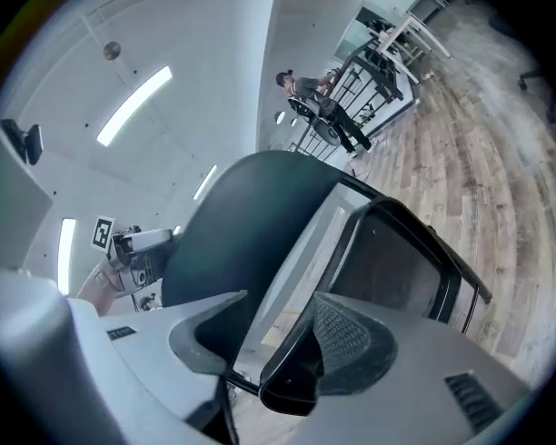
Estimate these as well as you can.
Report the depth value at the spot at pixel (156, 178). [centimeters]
Maybe 263.4 cm.
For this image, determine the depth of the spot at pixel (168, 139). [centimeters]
I'd say 231.9 cm.
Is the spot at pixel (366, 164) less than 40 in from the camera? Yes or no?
No
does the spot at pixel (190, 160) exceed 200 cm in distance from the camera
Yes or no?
Yes
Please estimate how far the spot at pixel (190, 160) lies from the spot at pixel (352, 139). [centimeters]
Somewhere around 423.3 cm.
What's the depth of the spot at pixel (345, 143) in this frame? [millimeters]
Approximately 1886 mm.
